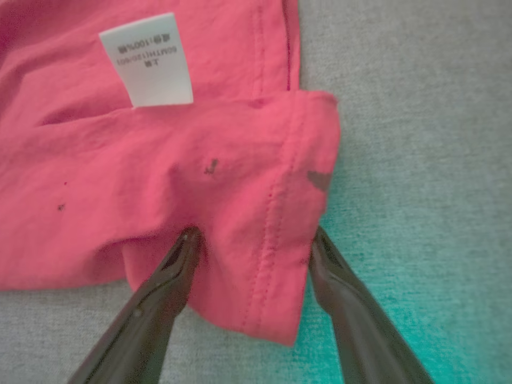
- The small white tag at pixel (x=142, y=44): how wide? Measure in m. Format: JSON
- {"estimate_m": 0.026}
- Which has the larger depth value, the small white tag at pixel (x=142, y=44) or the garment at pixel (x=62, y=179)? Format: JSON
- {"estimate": "garment"}
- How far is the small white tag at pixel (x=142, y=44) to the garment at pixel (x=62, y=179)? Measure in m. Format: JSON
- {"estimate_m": 0.070}
